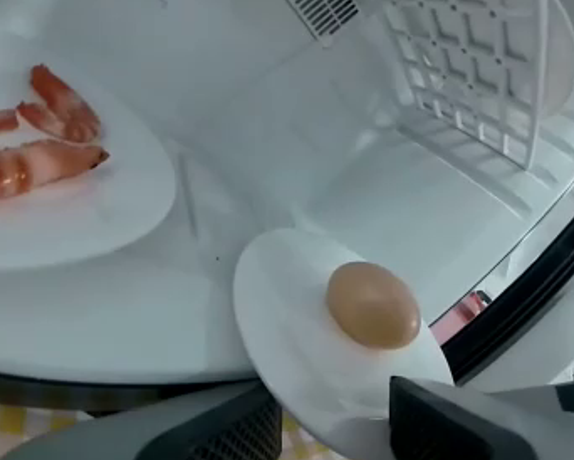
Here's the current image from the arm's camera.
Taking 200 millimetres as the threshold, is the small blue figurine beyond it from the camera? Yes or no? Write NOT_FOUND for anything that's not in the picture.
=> NOT_FOUND
Tell me the distance from the camera to the point at (400, 81).
=> Around 251 millimetres.
Give a pixel on a brown egg, and its distance along the optical axis in millimeters. Write NOT_FOUND for anything that's not in the picture.
=> (371, 303), 109 millimetres
What depth does the camera see the point at (323, 83) at?
=> Around 231 millimetres.
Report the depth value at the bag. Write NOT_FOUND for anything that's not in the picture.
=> NOT_FOUND
